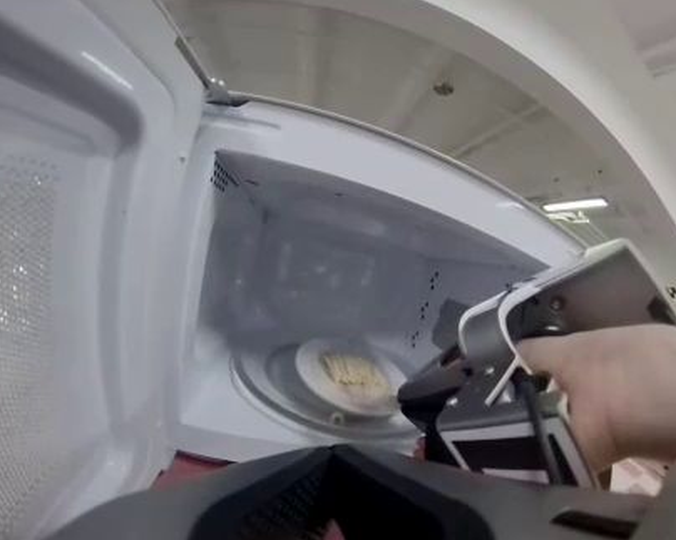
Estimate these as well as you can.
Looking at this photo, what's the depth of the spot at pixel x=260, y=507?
approx. 0.048 meters
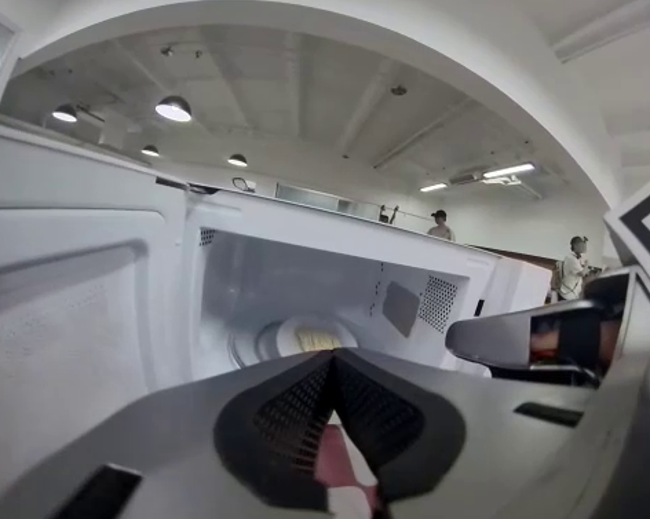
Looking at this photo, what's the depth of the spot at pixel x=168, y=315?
approx. 0.134 meters
